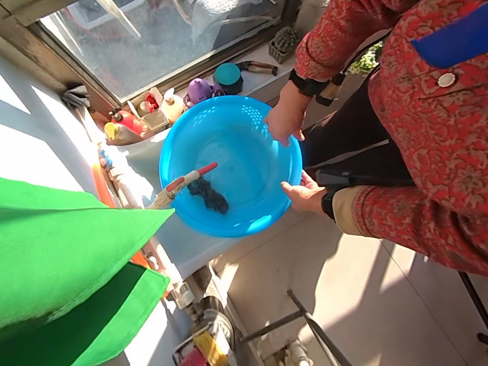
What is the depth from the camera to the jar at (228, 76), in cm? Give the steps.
Opposite edges: (228, 62), (228, 95)
Real span across the line of sight: about 12.1 cm
Apparent span = 95 - 62 = 33 px
Focal length: about 250 px
Depth = focal length * real span / apparent span = 250 * 12.1 / 33 = 91.7 cm
